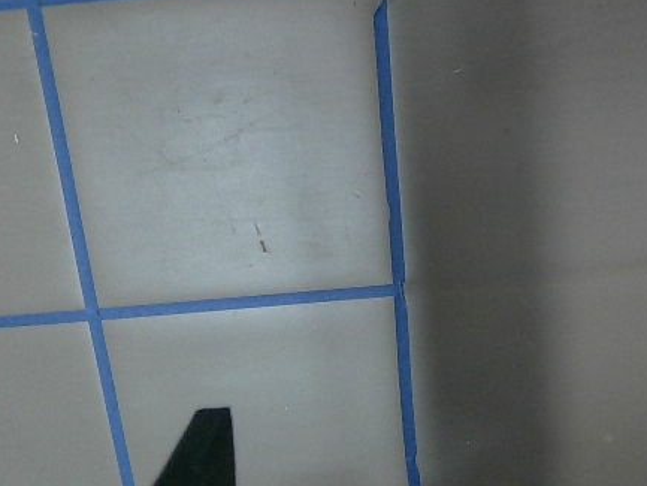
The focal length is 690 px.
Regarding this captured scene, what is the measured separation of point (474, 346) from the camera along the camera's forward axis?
0.551 metres

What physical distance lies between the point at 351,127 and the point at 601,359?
0.275m

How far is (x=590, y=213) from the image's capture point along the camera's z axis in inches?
20.17

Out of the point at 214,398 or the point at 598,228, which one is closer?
the point at 598,228

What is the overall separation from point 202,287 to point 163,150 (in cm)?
11.0

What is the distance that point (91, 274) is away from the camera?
54.8 cm

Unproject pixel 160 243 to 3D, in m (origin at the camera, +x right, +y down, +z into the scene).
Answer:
(-0.123, 0.000, 0.537)

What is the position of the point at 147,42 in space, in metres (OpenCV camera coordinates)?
(-0.124, -0.141, 0.490)

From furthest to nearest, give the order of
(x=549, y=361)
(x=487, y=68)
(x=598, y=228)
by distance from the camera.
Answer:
(x=549, y=361) > (x=598, y=228) > (x=487, y=68)

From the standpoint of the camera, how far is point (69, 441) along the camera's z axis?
594 millimetres

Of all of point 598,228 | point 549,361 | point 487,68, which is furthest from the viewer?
point 549,361

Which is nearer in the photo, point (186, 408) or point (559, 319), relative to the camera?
point (559, 319)

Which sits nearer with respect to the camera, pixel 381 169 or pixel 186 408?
pixel 381 169

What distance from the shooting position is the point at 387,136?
50.2 cm

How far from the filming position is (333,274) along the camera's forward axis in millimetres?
538

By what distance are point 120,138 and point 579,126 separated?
13.24 inches

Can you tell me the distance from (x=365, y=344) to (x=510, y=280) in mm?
125

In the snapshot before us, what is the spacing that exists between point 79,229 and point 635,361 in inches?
17.64

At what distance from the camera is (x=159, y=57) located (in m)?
0.493

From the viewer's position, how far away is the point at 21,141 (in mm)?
517

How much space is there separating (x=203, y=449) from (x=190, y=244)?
16.23 inches

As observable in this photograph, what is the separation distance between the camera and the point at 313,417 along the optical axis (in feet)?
1.892

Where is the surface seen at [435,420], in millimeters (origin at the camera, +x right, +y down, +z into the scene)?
(92, 146, 573)
